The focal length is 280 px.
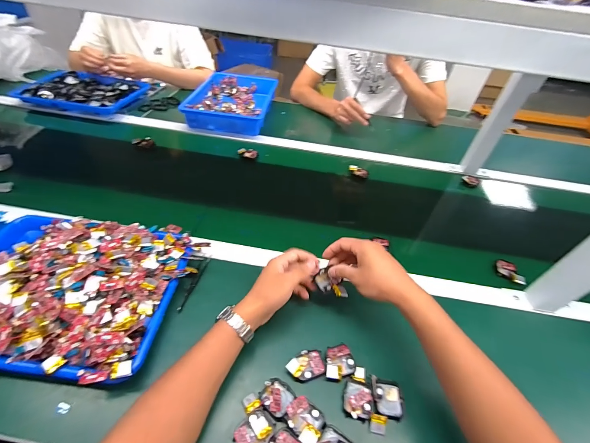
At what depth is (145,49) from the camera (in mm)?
1041

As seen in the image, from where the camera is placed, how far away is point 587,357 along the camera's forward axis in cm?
46.1

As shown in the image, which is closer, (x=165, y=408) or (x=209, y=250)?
(x=165, y=408)

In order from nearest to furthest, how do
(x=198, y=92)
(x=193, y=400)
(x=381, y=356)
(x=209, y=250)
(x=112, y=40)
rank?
(x=193, y=400)
(x=381, y=356)
(x=209, y=250)
(x=198, y=92)
(x=112, y=40)

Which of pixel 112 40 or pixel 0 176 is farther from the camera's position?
pixel 112 40

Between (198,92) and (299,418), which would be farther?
(198,92)

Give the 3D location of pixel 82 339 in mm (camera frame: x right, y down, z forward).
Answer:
(-274, 153, 367)

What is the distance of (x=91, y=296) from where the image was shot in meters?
0.387

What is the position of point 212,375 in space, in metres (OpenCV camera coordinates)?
(-0.101, 0.187, 0.346)

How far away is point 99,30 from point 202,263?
105.5 centimetres

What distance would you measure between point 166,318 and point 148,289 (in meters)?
0.056

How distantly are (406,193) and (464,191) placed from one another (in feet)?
1.343

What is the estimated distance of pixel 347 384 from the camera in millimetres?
397

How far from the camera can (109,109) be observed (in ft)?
2.662

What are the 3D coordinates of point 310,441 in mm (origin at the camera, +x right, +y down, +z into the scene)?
(19, 263, 339)

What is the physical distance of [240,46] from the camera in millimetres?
2430

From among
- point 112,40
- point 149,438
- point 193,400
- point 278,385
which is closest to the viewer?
point 149,438

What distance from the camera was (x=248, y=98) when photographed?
0.997m

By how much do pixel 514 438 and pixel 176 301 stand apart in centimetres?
44.3

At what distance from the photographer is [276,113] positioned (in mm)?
953

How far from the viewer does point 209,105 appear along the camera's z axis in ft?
2.919

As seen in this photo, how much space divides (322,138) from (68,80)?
0.841m

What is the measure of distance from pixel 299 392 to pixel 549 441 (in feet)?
0.860
